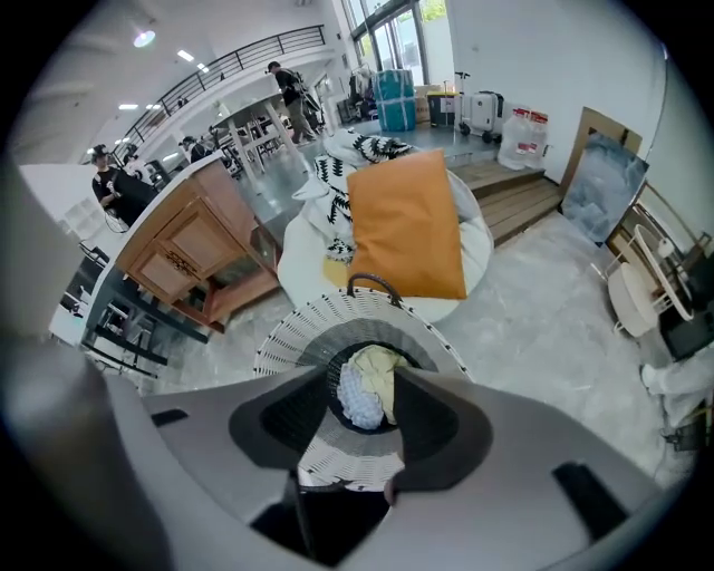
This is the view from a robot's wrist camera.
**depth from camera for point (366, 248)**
554 mm

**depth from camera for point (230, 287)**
956 mm

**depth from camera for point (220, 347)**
865 mm

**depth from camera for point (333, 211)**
651 mm

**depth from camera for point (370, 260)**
541 mm

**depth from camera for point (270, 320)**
906 mm

